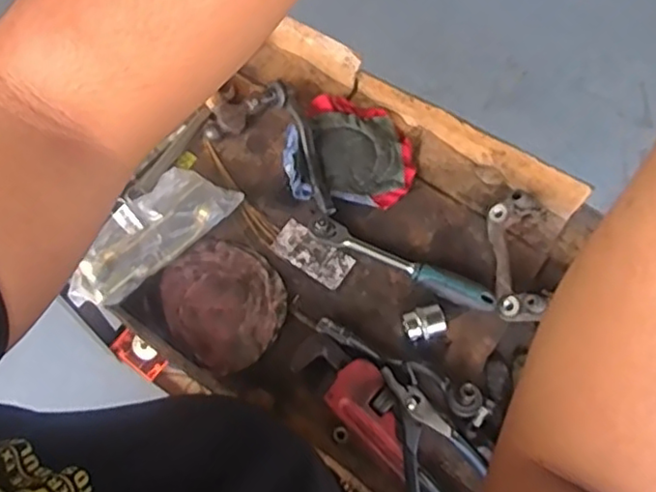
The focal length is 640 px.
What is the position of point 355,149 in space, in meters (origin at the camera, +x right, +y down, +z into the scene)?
(0.035, -0.129, 0.858)

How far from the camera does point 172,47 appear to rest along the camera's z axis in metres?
0.256

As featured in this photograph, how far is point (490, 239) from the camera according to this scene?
83.8 cm

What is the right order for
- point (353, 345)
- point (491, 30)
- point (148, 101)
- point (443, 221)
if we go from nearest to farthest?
point (148, 101) → point (353, 345) → point (443, 221) → point (491, 30)

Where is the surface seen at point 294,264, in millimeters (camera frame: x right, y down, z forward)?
(-44, 23, 809)

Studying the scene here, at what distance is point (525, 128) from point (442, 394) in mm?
1291

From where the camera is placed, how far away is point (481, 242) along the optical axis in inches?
33.14

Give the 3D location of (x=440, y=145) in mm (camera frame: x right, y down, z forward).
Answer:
(151, -137, 883)

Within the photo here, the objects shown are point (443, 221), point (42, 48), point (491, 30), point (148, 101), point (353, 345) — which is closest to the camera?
point (42, 48)

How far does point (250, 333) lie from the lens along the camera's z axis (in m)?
0.762

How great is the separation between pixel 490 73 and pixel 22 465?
1915 millimetres

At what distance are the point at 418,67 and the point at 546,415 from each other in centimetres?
181.3

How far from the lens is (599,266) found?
282mm

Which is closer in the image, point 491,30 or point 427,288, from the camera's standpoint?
point 427,288

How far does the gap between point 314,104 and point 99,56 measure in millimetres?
635

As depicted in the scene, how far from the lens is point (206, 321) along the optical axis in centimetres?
76.0

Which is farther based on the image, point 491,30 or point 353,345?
point 491,30

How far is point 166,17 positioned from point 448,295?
60.7 cm

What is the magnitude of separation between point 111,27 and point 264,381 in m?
0.561

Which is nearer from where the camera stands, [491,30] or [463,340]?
[463,340]

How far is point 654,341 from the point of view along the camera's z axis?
261 mm

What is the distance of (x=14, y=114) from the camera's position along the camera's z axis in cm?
24.8

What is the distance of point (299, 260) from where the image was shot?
813 millimetres
